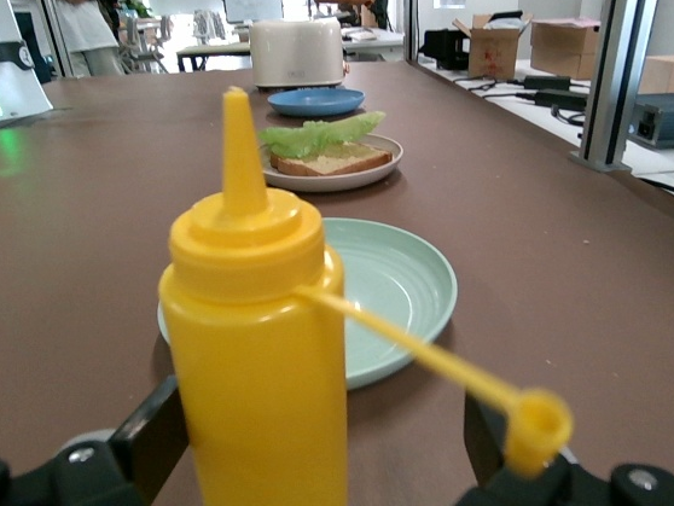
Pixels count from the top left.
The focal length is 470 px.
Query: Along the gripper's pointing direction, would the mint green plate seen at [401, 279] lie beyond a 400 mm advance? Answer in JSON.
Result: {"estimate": false}
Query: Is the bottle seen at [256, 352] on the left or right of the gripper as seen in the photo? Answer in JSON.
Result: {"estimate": "left"}
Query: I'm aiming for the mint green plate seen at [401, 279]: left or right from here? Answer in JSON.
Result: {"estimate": "right"}
